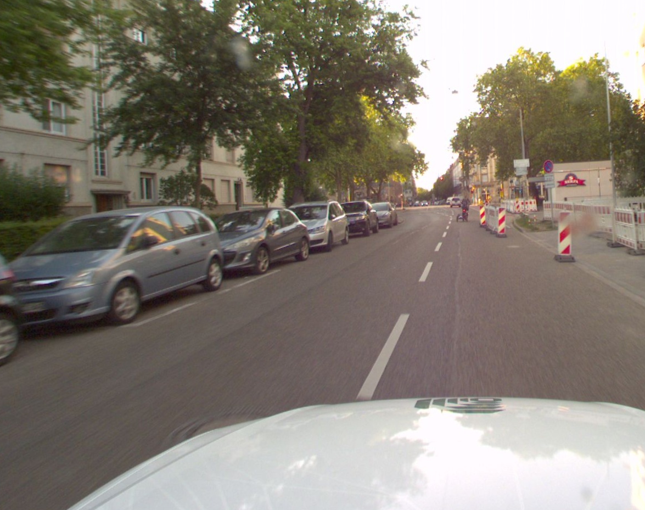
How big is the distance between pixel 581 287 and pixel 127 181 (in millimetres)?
27782

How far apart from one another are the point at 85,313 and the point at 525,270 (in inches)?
299

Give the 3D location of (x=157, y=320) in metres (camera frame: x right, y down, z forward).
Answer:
(-2.08, 0.83, 8.07)

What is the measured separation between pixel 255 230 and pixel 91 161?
63.6ft

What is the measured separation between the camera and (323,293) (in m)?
9.00

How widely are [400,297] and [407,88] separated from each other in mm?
22713

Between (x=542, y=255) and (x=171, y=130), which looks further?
(x=171, y=130)

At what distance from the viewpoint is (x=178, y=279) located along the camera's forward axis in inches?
374

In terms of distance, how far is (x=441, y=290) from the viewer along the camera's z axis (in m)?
8.66

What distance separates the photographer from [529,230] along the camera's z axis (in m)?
22.2

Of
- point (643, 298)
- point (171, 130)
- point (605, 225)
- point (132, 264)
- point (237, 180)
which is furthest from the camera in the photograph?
point (237, 180)

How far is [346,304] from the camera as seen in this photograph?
798 centimetres

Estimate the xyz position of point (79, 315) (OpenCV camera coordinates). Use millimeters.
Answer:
(-2919, 709, 7838)

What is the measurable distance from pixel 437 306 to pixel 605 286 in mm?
3109

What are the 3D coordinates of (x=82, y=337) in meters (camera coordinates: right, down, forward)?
(-2.78, 0.95, 7.56)

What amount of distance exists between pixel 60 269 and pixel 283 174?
26.3m

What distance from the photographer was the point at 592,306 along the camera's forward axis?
265 inches

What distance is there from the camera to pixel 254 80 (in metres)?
19.8

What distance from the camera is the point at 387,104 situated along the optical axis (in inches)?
1116

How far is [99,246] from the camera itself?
336 inches

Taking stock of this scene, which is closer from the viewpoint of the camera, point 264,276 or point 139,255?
point 139,255

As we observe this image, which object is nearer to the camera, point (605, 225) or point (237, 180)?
point (605, 225)

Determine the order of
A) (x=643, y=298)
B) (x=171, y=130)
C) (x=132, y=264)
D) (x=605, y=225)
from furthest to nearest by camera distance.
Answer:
1. (x=171, y=130)
2. (x=605, y=225)
3. (x=132, y=264)
4. (x=643, y=298)
